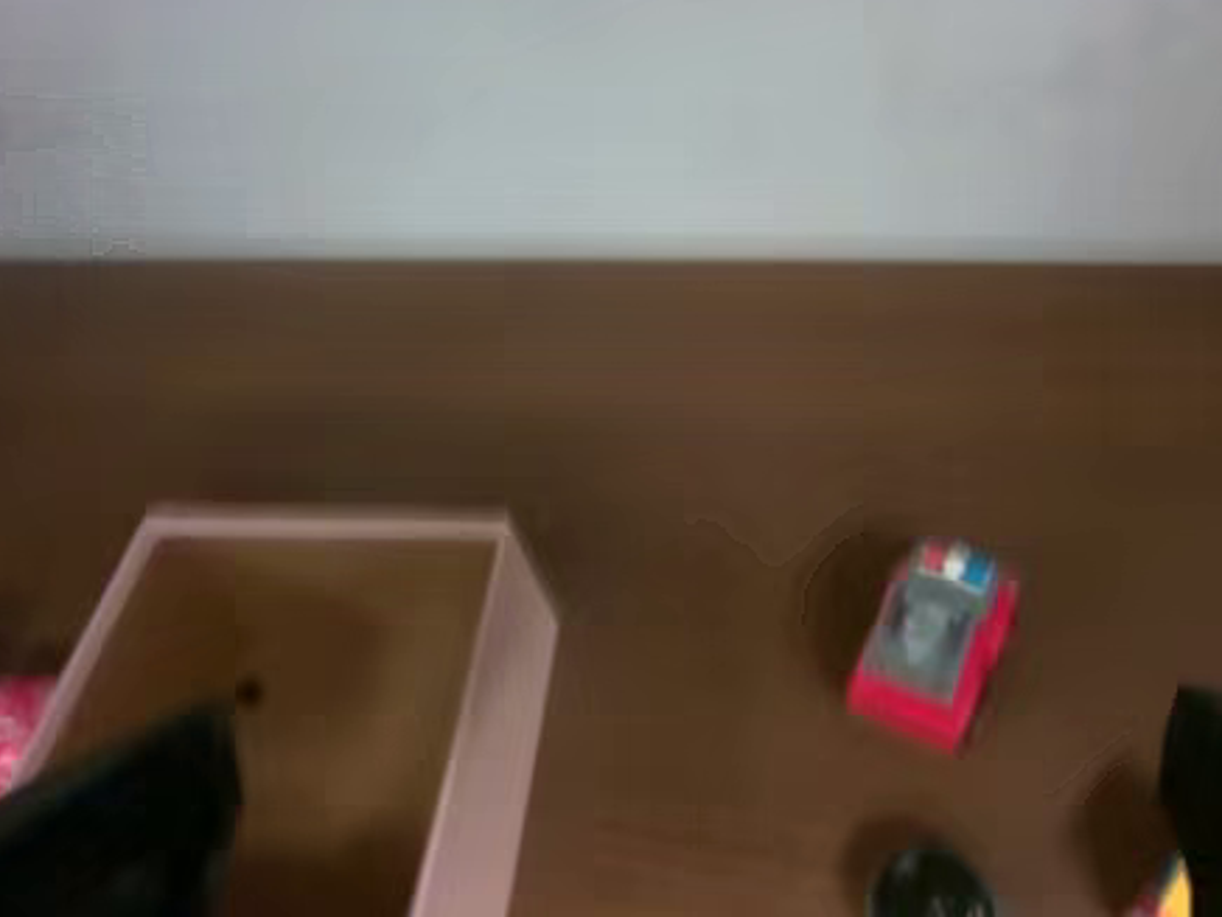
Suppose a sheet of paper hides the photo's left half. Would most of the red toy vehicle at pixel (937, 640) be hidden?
no

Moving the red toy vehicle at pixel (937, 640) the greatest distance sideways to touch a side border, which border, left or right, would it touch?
left

